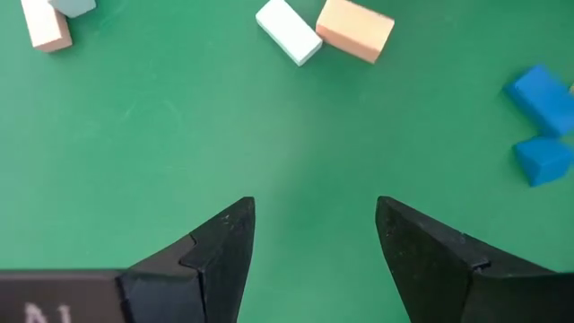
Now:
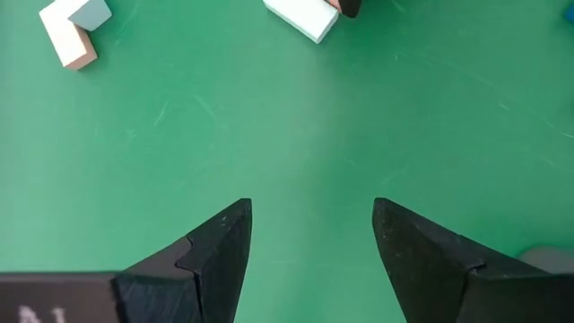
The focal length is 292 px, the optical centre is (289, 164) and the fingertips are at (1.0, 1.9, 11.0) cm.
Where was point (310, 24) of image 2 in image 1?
[295, 47]
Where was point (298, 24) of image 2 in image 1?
[284, 45]
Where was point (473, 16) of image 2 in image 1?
[435, 69]
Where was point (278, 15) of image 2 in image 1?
[268, 34]
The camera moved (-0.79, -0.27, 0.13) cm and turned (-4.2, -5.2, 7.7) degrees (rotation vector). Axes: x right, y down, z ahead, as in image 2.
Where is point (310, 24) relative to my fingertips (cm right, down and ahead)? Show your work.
Same point in image 1: (295, 47)
Lens distortion: small
With the camera's turn undone = (295, 47) rotated by (4.2, 5.2, -7.7) degrees = (304, 19)
Disparity in x = 304 − 310 = -6 px, too small to triangulate
Estimated depth ≈ 25.0 cm
Right of the camera = (x − centre x) × depth ÷ focal length = (310 − 289) × 25.0 ÷ 292 = 1.8 cm
Down from the camera = (y − centre y) × depth ÷ focal length = (24 − 164) × 25.0 ÷ 292 = -12.0 cm
Offset = (right, down, depth) − fingertips = (1.8, -12.0, 25.0) − (1.0, 1.9, 11.0) = (0.8, -13.9, 14.0) cm
Between the fingers? no
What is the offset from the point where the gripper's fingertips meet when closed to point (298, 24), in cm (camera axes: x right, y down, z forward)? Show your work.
Same point in image 1: (284, 45)
Lens distortion: small
With the camera's turn undone = (284, 45) rotated by (4.2, 5.2, -7.7) degrees = (293, 19)
Disparity in x = 293 − 298 = -5 px, too small to triangulate
Estimated depth ≈ 25.3 cm
Right of the camera ≈ 0.8 cm
Down from the camera ≈ -12.3 cm
Offset = (right, down, depth) − fingertips = (0.8, -12.3, 25.3) − (1.0, 1.9, 11.0) = (-0.2, -14.2, 14.3) cm
Between the fingers? no
